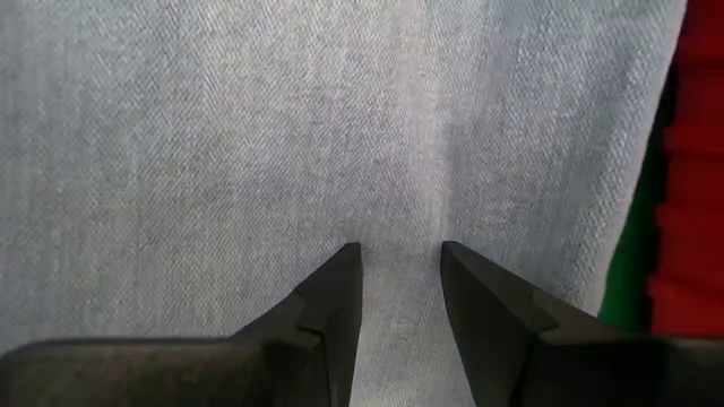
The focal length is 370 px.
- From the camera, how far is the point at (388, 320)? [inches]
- 4.6 inches
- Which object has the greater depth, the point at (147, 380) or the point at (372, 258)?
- the point at (372, 258)
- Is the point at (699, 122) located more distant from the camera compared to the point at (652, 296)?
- no
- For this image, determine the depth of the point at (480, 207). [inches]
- 4.5 inches
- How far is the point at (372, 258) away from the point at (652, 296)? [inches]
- 5.2 inches
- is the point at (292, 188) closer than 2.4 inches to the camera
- no
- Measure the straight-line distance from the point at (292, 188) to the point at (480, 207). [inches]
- 2.3 inches
